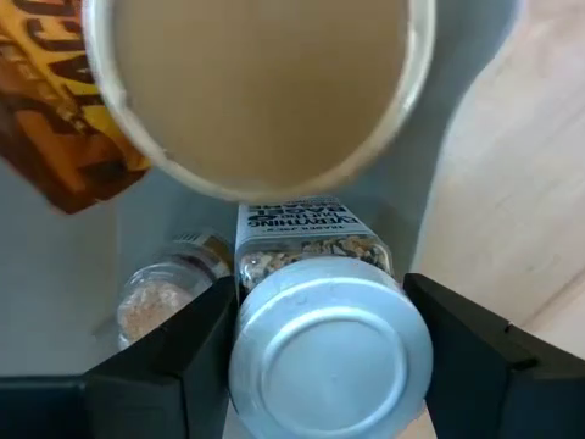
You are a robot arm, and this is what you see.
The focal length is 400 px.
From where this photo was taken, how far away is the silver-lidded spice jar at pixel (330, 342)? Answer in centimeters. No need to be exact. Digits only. 8
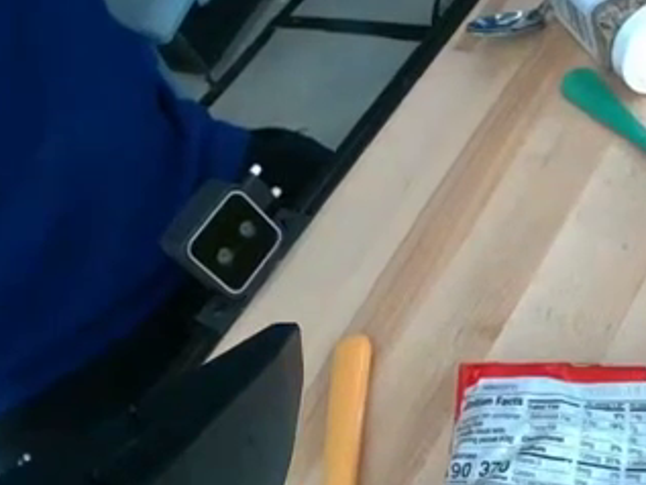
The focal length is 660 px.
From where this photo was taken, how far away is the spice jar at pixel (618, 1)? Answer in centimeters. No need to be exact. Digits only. 31
